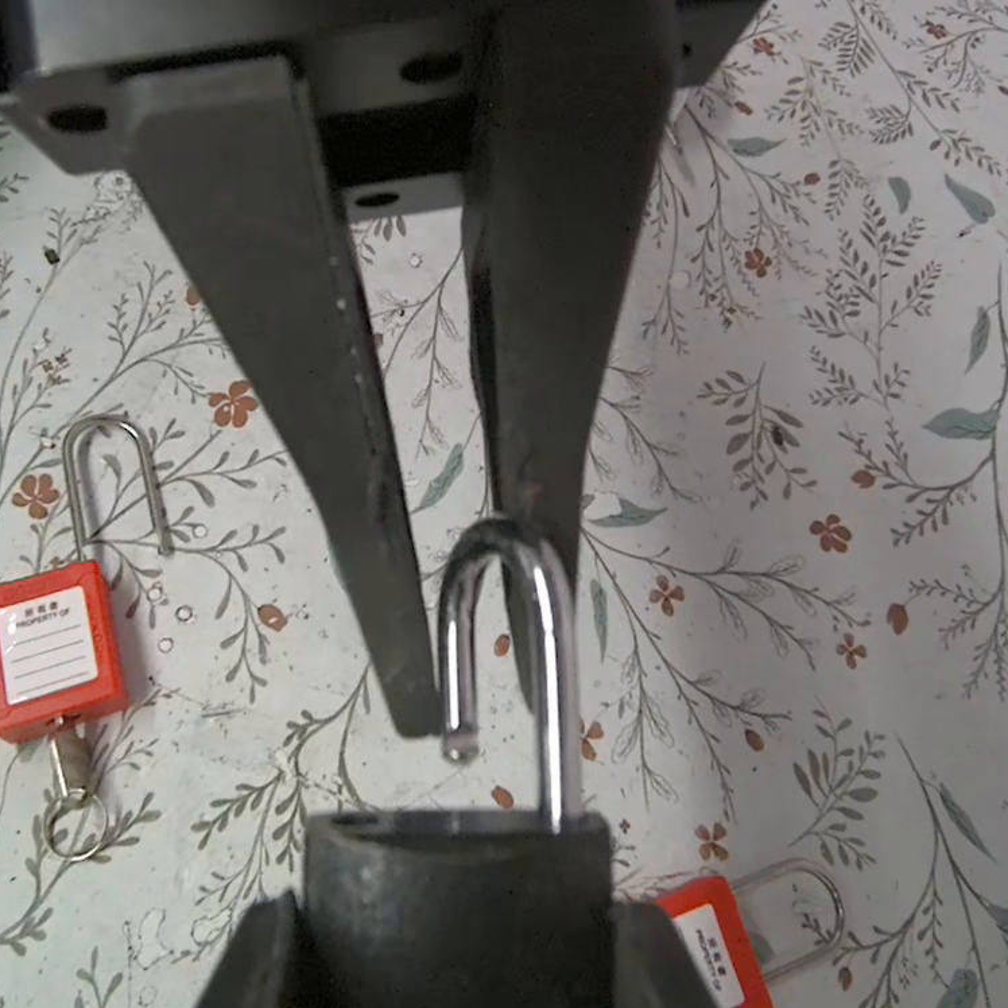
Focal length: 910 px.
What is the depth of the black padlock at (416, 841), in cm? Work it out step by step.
Real span ~ 3.1 cm
Edges: (306, 843), (609, 840)
Span in the image = sqrt((609 - 306)**2 + (843 - 840)**2) = 303 px
Distance = focal length * real span / span in the image = 910 * 3.1 / 303 = 9.3 cm
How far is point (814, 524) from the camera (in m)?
0.376
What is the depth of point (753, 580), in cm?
36.2
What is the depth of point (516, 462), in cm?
11.1
